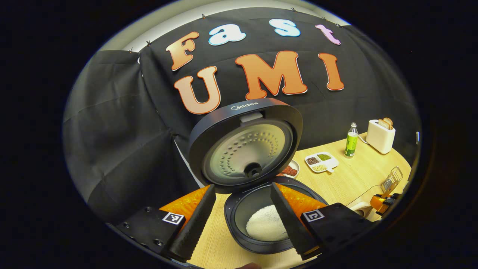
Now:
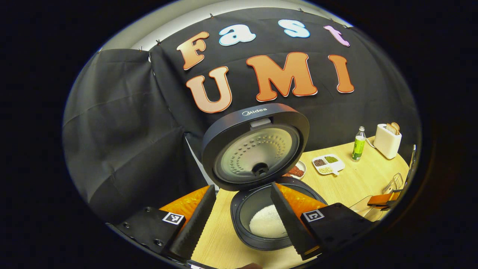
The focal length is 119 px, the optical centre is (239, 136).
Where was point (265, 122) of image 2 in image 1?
[256, 117]
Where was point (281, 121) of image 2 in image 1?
[274, 115]
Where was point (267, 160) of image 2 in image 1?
[259, 159]
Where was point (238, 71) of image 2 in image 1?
[227, 71]
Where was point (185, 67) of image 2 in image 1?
[173, 68]
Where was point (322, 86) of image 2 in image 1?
[311, 84]
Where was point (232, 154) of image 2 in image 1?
[221, 154]
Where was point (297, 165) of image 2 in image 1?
[290, 164]
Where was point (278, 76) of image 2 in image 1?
[267, 75]
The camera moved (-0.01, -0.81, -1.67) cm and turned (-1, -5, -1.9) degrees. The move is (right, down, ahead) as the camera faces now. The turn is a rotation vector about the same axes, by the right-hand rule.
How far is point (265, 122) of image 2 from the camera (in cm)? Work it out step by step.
In image 1: (256, 117)
Lens distortion: small
Corrected for the turn = (256, 117) rotated by (1, 5, 1.9) degrees = (267, 115)
Disparity in y = 115 - 122 = -7 px, too small to triangulate
Depth by eye ≈ 17.2 cm
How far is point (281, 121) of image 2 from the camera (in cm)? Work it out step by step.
In image 1: (274, 115)
Lens distortion: small
Corrected for the turn = (274, 115) rotated by (1, 5, 1.9) degrees = (286, 114)
Disparity in y = 114 - 121 = -7 px, too small to triangulate
Depth by eye ≈ 17.6 cm
